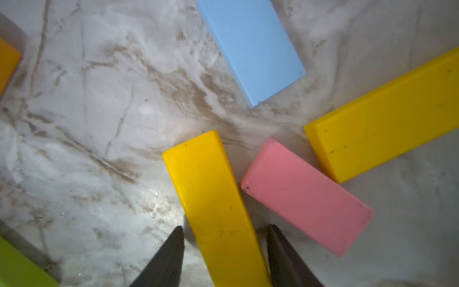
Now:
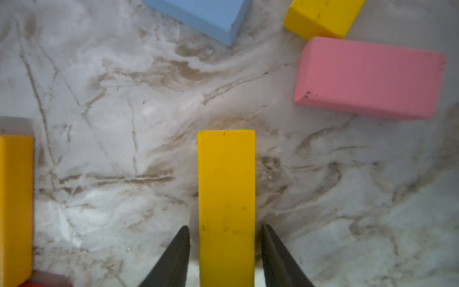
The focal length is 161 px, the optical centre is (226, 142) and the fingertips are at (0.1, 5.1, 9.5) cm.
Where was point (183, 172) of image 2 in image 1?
[147, 184]
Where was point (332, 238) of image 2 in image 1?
out of view
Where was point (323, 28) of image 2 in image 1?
[330, 163]
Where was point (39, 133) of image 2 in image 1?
[30, 56]
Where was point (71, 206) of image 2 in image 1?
[27, 143]
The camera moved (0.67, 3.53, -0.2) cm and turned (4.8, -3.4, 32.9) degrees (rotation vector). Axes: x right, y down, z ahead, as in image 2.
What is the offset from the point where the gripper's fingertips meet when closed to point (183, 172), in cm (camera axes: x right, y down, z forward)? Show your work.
Same point in image 1: (147, 184)
Lens distortion: small
Corrected for the turn = (147, 184) rotated by (-4.8, 3.4, -32.9) degrees = (195, 231)
Disparity in y = 231 − 172 = 59 px
Pixels from centre = 231 − 142 = 89 px
Depth = (focal length × move down − pixels from centre × move ahead) / disparity = (161 × 3.53 − 89 × (-0.2)) / 59 = (568.33 − (-17.8)) / 59 = 586.13 / 59 = 9.9 cm
Right of the camera ≈ -2.6 cm
Down from the camera ≈ 1.7 cm
Offset = (right, down, depth) − fingertips = (-2.6, 1.7, 9.9) − (0.1, 5.1, 9.5) = (-2.7, -3.4, 0.4) cm
Between the fingers? no
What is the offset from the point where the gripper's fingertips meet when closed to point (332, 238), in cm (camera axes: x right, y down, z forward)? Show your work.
Same point in image 1: out of view, so can't triangulate
Depth ≈ 9.4 cm
Right of the camera ≈ 6.2 cm
Down from the camera ≈ 5.2 cm
Offset = (right, down, depth) − fingertips = (6.2, 5.2, 9.4) − (0.1, 5.1, 9.5) = (6.1, 0.1, -0.1) cm
Between the fingers? no
